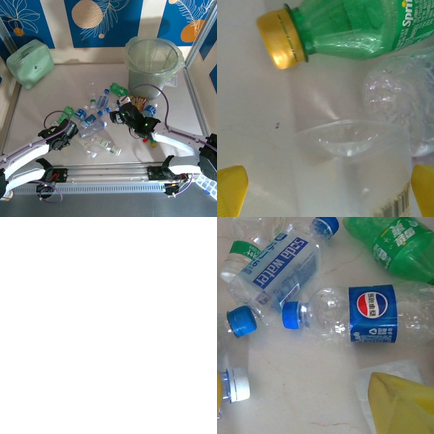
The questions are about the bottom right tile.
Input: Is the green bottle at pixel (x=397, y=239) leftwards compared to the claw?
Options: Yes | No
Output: No
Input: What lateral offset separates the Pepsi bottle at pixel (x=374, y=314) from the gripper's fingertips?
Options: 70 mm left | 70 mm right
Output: 70 mm right
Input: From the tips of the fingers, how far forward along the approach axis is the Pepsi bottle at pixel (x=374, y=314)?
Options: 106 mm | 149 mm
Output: 106 mm
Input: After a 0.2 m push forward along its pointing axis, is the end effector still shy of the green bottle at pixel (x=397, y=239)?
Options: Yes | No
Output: No
